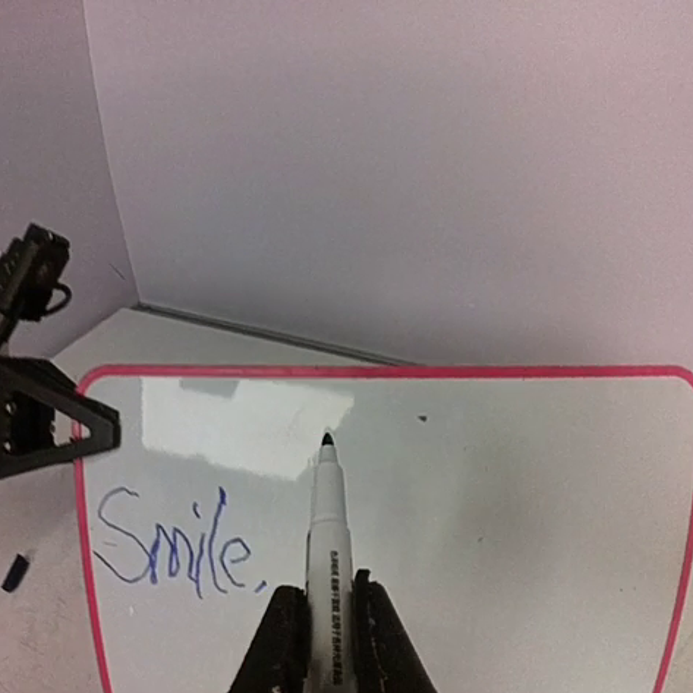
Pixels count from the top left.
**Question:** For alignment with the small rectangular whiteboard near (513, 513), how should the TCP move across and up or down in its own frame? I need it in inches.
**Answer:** right: 3.3 in and down: 3.0 in

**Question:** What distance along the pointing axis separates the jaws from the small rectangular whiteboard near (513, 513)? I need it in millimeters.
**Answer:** 99 mm

